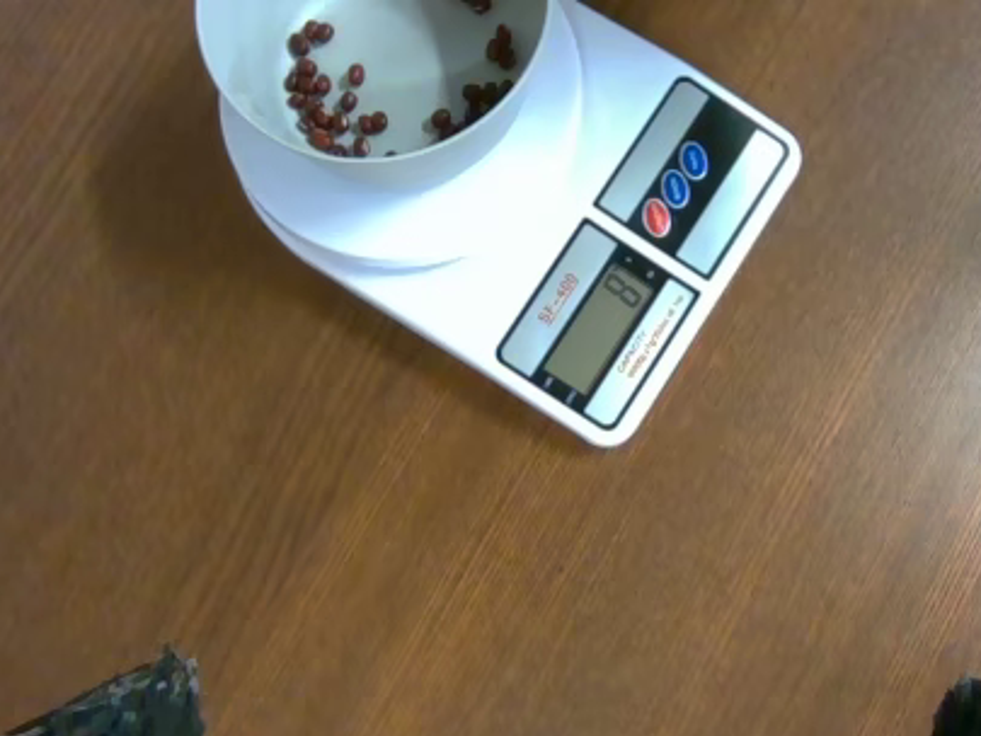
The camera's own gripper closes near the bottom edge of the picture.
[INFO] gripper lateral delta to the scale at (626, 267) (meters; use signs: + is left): -0.020
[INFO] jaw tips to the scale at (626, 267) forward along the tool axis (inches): 9.5
